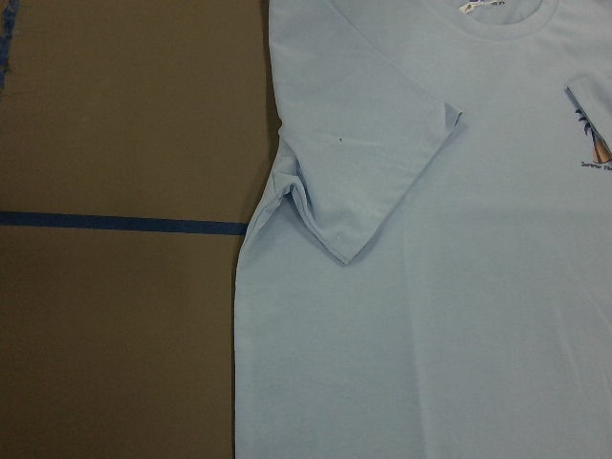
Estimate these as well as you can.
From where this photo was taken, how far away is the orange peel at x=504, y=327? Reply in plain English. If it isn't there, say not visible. not visible
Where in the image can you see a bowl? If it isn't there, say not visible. not visible
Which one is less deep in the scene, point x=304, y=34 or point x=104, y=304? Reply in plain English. Going with point x=104, y=304.
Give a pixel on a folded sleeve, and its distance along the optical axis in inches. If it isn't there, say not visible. x=373, y=163, 14.9 inches
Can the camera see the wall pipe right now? no
